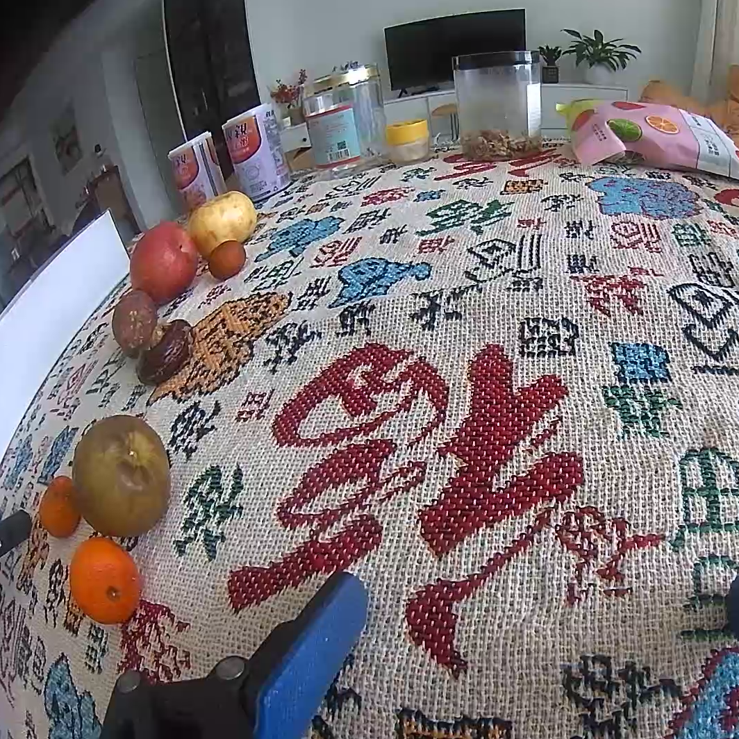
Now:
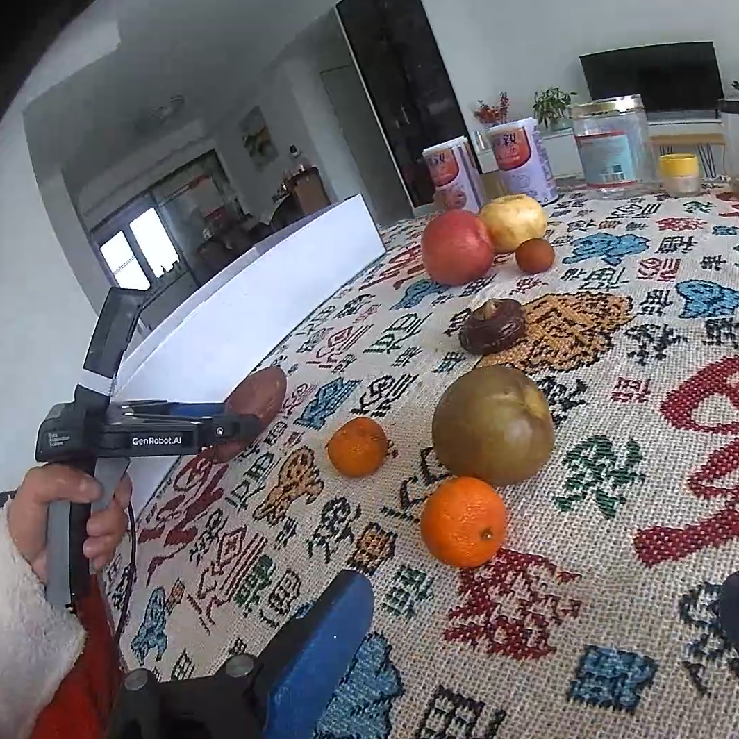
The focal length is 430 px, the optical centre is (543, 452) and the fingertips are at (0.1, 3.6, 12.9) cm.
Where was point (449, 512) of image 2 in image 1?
[80, 576]
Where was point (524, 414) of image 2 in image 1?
[122, 467]
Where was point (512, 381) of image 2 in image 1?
[113, 435]
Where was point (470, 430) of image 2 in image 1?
[84, 492]
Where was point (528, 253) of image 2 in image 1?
[217, 260]
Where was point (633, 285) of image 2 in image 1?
[301, 276]
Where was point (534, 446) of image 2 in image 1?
[136, 498]
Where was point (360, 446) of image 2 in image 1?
[56, 507]
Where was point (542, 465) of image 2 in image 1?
[164, 508]
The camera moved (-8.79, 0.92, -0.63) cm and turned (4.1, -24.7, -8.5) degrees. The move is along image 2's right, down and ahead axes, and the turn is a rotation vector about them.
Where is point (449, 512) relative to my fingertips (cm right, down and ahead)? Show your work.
In image 1: (80, 576)
Lens distortion: too large to triangulate
Estimated depth ~ 13.8 cm
Right of the camera = (x - centre x) * depth / focal length = (449 - 543) * 13.8 / 430 = -3.0 cm
Down from the camera = (y - centre y) * depth / focal length = (512 - 452) * 13.8 / 430 = 1.9 cm
From the fingertips = (right, down, depth) - fingertips = (-3.0, 1.9, 13.8) - (0.1, 3.6, 12.9) = (-3.1, -1.7, 0.9) cm
Would the fingertips close on that exact spot? maybe
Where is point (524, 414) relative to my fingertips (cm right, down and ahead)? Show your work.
In image 1: (122, 467)
Lens distortion: too large to triangulate
Estimated depth ~ 15.6 cm
Right of the camera = (x - centre x) * depth / focal length = (524 - 543) * 15.6 / 430 = -0.7 cm
Down from the camera = (y - centre y) * depth / focal length = (414 - 452) * 15.6 / 430 = -1.4 cm
From the fingertips = (right, down, depth) - fingertips = (-0.7, -1.4, 15.6) - (0.1, 3.6, 12.9) = (-0.8, -5.0, 2.7) cm
Would the fingertips close on that exact spot? no
